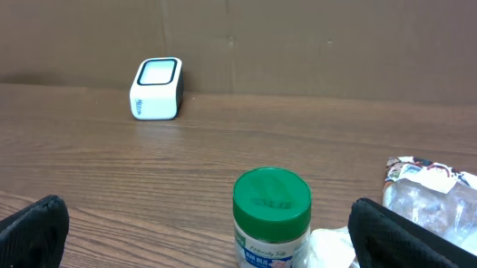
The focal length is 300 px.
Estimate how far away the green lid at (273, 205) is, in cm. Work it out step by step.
True span: about 6.0 cm
Edges: (233, 205), (310, 205)
Span in pixels = 310 - 233 = 77 px
Depth = focal length * true span / span in pixels = 300 * 6.0 / 77 = 23.4 cm
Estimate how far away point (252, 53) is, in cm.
60.6
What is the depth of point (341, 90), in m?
0.581
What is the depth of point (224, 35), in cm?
60.8
